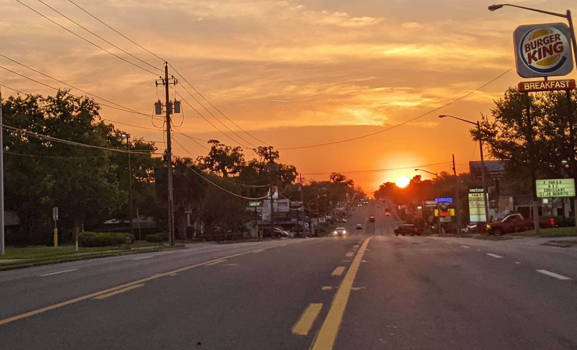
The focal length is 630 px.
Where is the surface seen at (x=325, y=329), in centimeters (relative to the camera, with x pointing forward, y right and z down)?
(745, 44, 182)

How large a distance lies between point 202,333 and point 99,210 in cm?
5228

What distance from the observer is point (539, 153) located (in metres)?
48.4

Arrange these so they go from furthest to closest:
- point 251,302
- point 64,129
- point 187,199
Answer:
point 187,199
point 64,129
point 251,302

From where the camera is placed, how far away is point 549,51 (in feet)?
130

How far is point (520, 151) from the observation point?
163 ft

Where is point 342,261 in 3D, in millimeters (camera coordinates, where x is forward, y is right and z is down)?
(17094, 1468, 2332)

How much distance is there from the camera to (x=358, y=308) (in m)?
8.95

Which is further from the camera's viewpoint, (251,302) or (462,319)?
(251,302)

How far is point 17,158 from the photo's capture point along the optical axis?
173 ft

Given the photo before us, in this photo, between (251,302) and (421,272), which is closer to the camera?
(251,302)

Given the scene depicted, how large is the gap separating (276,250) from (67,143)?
3678 centimetres

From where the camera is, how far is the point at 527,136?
47.3 m

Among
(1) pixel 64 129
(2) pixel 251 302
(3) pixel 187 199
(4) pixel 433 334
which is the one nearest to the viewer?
(4) pixel 433 334

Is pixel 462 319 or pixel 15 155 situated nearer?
pixel 462 319

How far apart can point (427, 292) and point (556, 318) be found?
2822mm

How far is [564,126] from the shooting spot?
49500mm

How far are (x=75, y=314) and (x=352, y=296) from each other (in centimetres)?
421

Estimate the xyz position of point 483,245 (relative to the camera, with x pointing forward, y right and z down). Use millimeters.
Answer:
(26438, 8127, 2955)

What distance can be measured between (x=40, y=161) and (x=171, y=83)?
556 inches

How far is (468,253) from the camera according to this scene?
20.1 metres

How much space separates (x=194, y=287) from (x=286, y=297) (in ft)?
7.37

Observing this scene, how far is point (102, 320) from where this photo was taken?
827 cm
